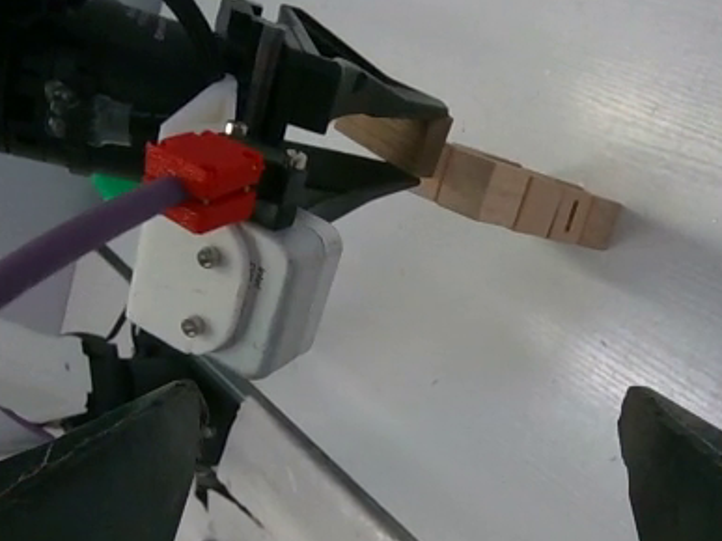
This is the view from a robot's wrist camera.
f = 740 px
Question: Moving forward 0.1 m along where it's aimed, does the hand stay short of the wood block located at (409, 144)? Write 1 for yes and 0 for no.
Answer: 1

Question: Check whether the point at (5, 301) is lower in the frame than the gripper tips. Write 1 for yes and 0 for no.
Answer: 0

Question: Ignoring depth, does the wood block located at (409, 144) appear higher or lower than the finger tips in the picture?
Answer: higher

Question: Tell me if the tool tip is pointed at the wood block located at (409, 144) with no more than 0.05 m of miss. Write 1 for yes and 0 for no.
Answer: 0

